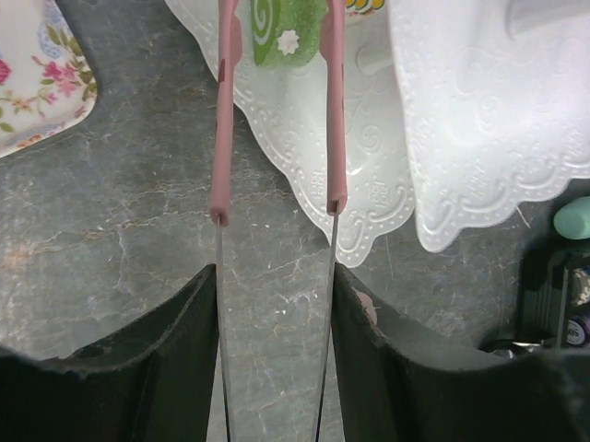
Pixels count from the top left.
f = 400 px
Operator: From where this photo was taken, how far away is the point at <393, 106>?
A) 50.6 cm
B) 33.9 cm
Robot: B
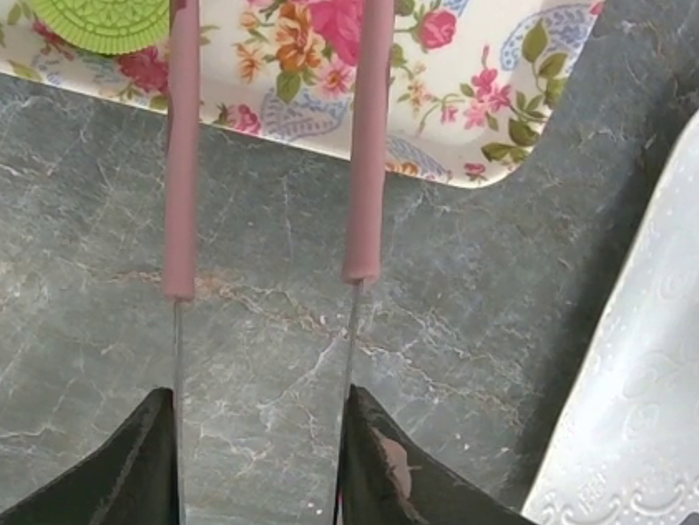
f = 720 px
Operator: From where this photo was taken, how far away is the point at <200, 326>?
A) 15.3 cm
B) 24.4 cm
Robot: B
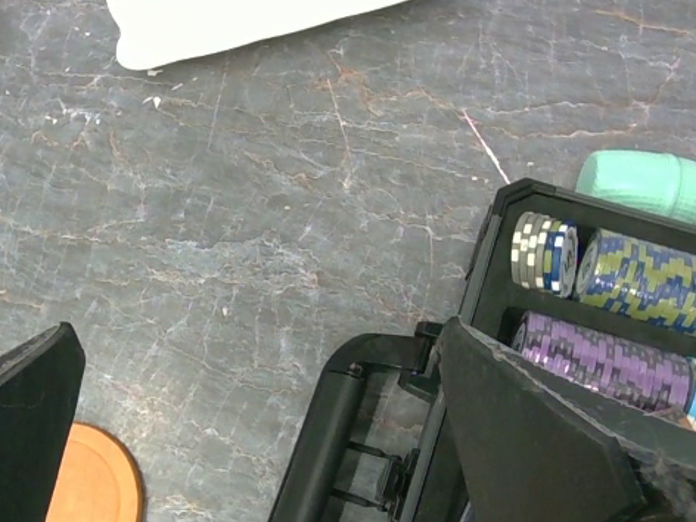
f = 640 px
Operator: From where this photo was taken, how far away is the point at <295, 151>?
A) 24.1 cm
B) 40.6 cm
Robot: B
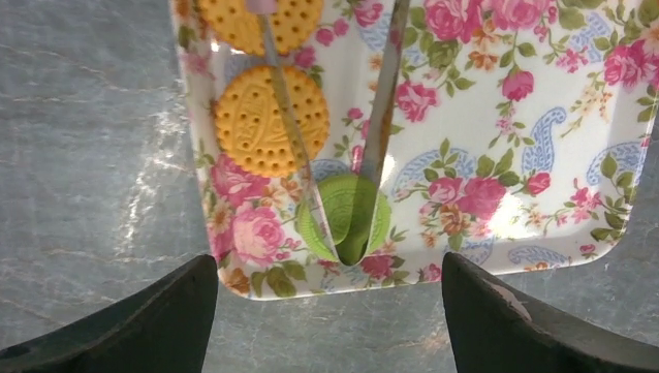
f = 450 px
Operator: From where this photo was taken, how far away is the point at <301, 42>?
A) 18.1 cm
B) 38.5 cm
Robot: A
